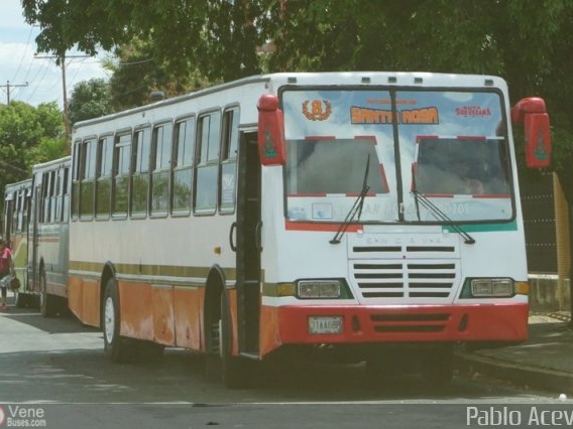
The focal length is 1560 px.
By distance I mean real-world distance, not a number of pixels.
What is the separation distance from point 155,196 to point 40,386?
9.82 feet

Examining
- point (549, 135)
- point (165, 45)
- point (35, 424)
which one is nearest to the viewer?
point (35, 424)

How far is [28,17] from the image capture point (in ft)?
63.8

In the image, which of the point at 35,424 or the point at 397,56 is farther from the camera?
the point at 397,56

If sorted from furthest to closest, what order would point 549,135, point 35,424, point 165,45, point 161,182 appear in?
point 165,45 > point 161,182 > point 549,135 > point 35,424

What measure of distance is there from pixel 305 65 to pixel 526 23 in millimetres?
8468

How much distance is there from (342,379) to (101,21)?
568 cm

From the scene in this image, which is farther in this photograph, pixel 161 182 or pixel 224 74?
pixel 224 74

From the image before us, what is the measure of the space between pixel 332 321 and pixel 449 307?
1.08 meters

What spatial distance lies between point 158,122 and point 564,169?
15.8ft

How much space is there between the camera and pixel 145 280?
57.8 feet

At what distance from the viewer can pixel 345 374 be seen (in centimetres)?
1684

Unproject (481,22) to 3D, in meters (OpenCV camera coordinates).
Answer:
(2.05, -2.02, 16.31)

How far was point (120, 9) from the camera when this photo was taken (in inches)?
712

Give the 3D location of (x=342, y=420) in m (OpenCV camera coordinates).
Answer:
(0.43, 1.58, 11.88)

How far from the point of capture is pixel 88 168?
20.9 m

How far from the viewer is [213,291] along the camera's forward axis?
50.1 feet

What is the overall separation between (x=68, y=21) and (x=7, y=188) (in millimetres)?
19642

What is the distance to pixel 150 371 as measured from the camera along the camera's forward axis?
1757 centimetres

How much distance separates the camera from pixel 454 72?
53.9ft

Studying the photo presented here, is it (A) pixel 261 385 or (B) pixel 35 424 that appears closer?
(B) pixel 35 424

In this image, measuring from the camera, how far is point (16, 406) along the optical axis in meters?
13.1

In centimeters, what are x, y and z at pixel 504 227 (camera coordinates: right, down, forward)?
(198, 11, 1411)
